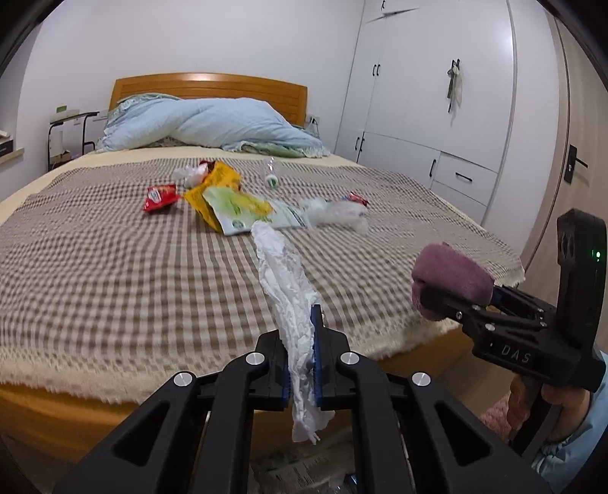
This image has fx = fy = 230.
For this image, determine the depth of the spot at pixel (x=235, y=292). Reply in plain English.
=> About 0.188 m.
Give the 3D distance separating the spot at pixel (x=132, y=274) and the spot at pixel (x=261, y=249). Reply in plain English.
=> That's roughly 0.147 m.
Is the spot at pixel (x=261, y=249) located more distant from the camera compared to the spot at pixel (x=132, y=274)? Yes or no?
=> no
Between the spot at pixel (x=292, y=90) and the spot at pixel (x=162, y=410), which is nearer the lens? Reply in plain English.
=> That would be the spot at pixel (x=162, y=410).
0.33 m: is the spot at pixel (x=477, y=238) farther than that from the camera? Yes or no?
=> yes
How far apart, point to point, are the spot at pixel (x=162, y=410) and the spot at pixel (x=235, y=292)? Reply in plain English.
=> Roughly 0.137 m.
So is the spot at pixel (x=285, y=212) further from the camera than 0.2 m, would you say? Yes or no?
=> yes
